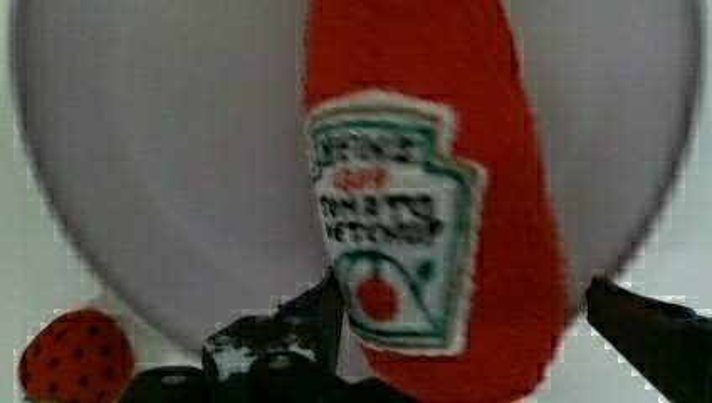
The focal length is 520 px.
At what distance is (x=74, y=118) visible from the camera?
0.611ft

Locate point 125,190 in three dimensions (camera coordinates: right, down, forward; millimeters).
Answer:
(-86, -2, 188)

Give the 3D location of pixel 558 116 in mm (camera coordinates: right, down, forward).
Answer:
(71, -29, 191)

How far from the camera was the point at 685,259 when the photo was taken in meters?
0.196

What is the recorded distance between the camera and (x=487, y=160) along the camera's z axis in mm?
141

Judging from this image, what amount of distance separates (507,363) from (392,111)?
0.270 ft

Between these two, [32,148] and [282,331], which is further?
[32,148]

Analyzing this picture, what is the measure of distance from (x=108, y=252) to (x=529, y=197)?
0.481ft

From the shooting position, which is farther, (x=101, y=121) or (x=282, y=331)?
(x=101, y=121)

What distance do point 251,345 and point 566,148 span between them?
0.138 meters

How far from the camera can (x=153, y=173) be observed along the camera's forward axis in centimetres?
18.9

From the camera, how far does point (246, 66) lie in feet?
0.622

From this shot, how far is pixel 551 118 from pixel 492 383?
97mm

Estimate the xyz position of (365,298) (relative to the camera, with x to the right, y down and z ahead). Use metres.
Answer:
(0.000, 0.029, 0.148)

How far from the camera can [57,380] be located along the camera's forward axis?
183mm

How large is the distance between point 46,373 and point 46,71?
0.107 metres

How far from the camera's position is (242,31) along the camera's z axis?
18.9 cm

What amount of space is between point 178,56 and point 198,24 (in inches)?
0.54

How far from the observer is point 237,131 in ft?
0.623

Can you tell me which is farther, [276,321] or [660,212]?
[660,212]

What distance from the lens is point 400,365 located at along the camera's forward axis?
15.4 centimetres
